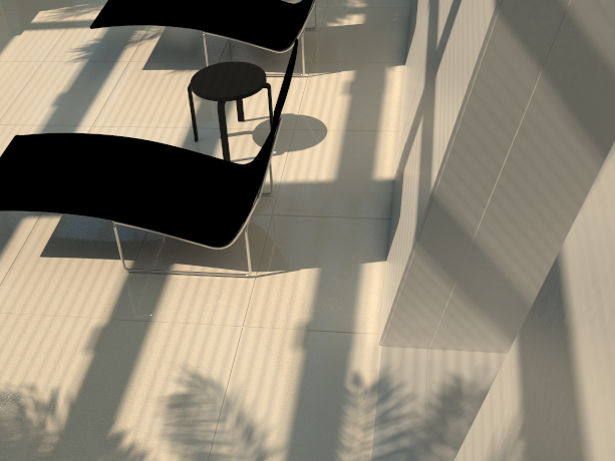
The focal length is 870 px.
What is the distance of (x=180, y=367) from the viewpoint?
487cm

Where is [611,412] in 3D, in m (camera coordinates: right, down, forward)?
(0.52, 0.31, 1.50)

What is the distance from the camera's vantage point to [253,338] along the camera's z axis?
505 cm

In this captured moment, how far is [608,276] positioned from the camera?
1.69 meters

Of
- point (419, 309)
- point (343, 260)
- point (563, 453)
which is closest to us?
point (563, 453)

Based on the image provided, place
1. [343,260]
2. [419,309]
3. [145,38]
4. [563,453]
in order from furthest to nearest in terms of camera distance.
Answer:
[145,38] → [343,260] → [419,309] → [563,453]

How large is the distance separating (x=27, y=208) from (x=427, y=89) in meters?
2.56

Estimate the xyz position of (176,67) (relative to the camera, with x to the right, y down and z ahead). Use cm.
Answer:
(-116, -141, 791)

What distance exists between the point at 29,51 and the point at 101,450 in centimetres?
506

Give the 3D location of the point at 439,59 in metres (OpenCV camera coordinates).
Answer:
(0.75, -0.97, 5.27)

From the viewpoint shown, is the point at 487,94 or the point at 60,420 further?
the point at 60,420

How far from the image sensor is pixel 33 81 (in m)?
7.83

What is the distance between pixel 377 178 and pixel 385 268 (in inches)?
39.7

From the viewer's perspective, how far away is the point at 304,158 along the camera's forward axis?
6.60m

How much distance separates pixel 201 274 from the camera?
5522 mm

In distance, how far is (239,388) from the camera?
15.5 feet

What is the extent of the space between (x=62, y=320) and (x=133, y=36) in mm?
3995

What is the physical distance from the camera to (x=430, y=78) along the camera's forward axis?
5.51 m

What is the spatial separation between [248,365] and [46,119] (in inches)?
135

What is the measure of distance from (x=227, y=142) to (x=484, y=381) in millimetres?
2772

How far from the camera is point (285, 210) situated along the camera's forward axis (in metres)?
6.07

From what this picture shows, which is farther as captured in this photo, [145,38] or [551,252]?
[145,38]
